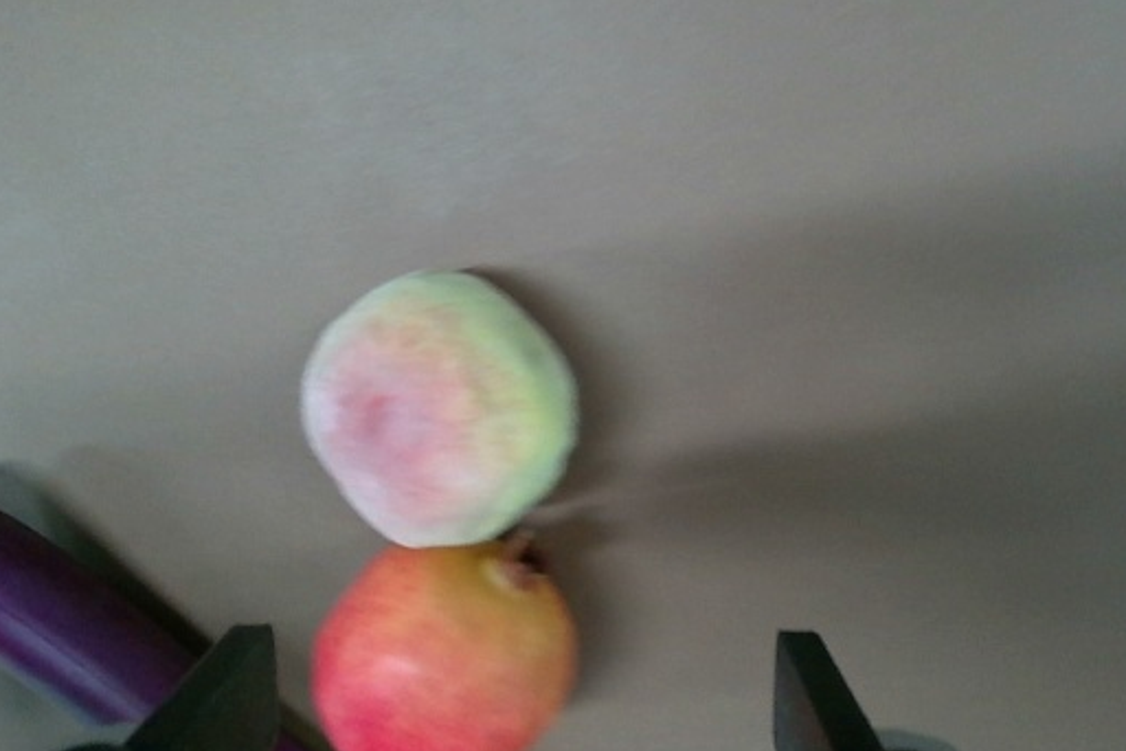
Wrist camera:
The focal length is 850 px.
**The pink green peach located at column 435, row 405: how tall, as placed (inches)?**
2.6 inches

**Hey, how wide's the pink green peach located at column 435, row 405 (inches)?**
2.8 inches

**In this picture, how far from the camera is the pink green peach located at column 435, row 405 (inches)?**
8.7 inches

